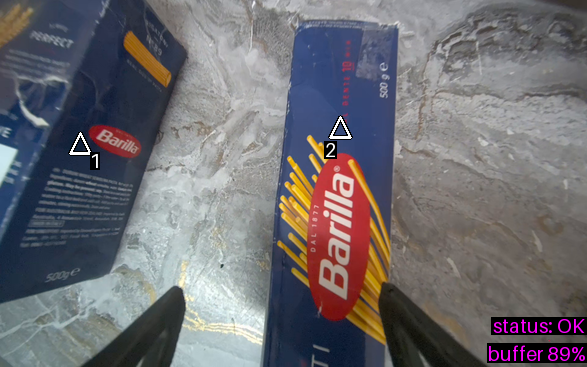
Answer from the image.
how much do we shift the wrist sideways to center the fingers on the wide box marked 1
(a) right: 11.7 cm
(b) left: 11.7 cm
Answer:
b
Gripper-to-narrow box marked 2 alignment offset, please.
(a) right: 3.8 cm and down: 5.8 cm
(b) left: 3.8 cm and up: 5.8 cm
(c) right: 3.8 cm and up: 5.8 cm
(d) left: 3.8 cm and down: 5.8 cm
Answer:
c
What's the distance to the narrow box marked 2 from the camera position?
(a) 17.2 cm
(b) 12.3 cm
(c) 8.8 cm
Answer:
b
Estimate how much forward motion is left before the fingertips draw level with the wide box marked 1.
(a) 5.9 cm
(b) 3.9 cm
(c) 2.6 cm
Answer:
a
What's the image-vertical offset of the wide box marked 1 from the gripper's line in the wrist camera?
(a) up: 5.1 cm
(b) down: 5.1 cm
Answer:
a
